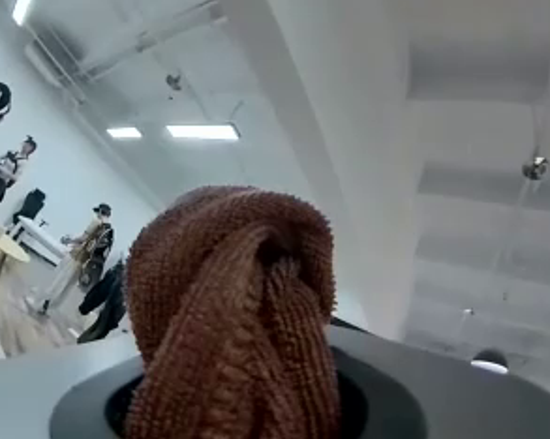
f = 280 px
pixel (496, 177) distance to camera:
290 cm
estimated depth of pixel (427, 293):
556 cm
pixel (460, 29) distance from lens:
180 cm
lens-to-pixel (12, 333) distance:
220 cm
pixel (263, 17) camera depth:
92 cm
